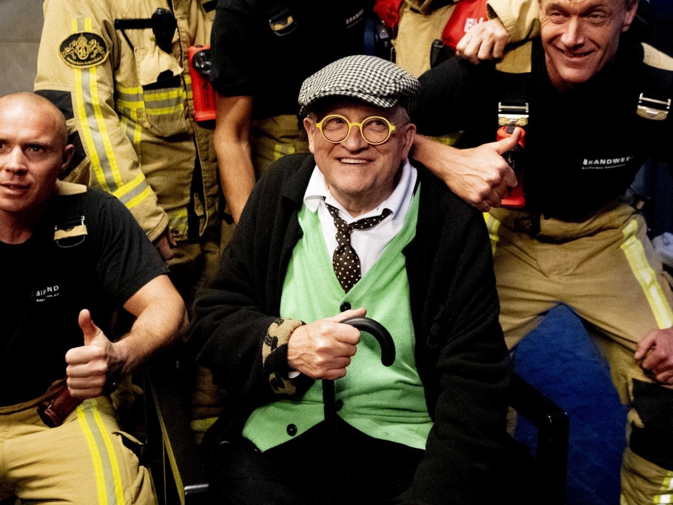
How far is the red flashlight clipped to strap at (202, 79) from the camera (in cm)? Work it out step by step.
Edges: (199, 46), (206, 122)
Physical size ≈ 30.0 cm
Size in the image = √((206 − 199)² + (122 − 46)²) = 76 px
Focal length ≈ 870 px
Distance = focal length × physical size / size in the image = 870 × 30.0 / 76 = 343.4 cm
